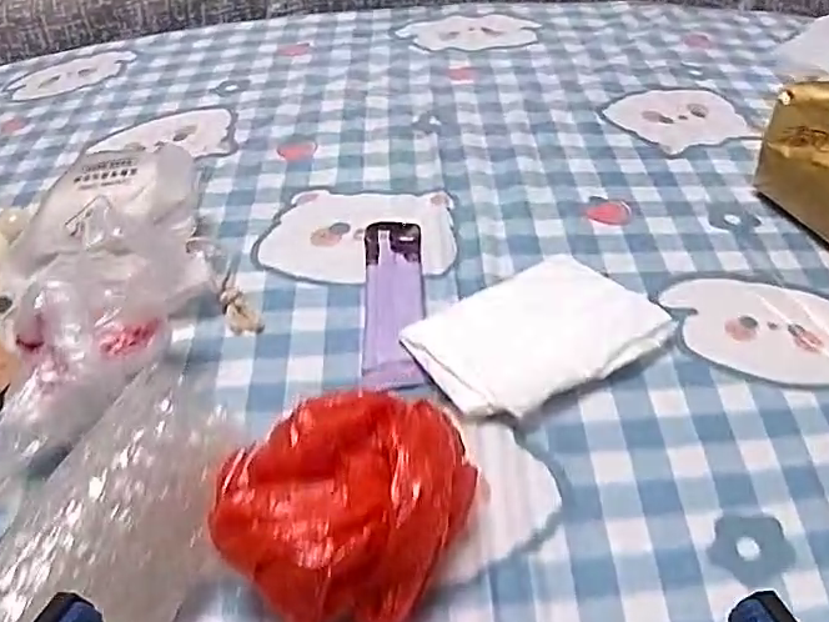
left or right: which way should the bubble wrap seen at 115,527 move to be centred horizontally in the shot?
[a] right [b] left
a
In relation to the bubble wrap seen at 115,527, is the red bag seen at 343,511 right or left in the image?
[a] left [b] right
b
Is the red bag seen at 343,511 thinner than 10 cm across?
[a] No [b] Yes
b
